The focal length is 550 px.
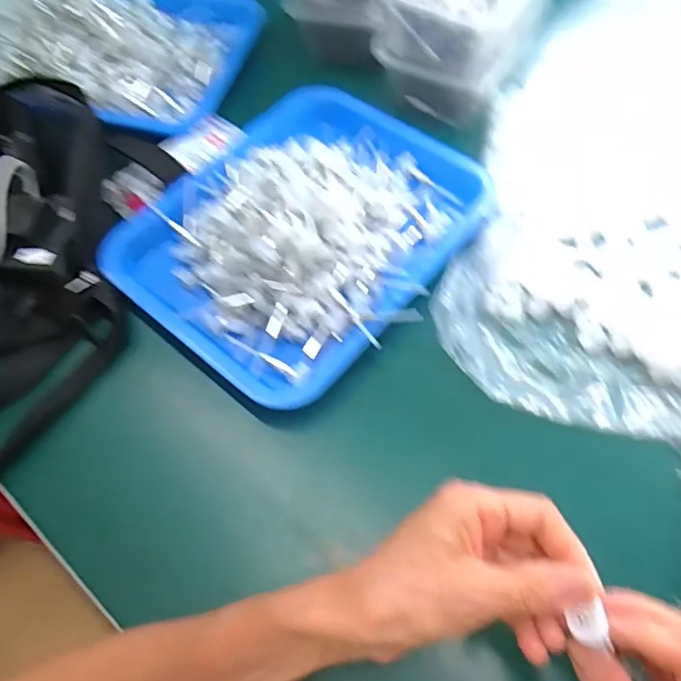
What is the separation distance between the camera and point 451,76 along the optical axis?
0.515m

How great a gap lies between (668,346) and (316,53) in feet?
1.577

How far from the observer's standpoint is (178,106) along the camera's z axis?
0.555m

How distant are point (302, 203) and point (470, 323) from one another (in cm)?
15.3

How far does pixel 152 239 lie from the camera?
470 millimetres

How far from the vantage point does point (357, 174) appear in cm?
48.4

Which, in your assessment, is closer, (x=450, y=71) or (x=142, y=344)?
(x=142, y=344)

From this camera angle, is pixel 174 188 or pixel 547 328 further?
pixel 174 188

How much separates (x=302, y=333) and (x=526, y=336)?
0.565ft

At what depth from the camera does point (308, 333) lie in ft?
1.377

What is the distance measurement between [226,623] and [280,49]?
2.364ft

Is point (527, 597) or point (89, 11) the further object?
point (89, 11)

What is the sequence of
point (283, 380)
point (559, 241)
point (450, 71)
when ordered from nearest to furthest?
point (283, 380) < point (559, 241) < point (450, 71)

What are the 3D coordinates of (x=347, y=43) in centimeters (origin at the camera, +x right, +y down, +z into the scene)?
(0.8, -33.0, 61.4)

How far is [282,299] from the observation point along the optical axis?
16.53 inches

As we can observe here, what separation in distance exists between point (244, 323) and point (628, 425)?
0.952ft

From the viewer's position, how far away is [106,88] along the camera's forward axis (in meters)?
0.537

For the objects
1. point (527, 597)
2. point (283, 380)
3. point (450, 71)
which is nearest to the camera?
point (527, 597)

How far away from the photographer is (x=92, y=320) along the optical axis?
438mm

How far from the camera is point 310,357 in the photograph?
418 mm

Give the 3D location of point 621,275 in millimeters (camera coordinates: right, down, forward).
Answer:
(226, -53, 446)

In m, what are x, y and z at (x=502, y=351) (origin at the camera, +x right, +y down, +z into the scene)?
(0.122, 0.008, 0.416)

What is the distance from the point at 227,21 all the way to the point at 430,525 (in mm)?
596
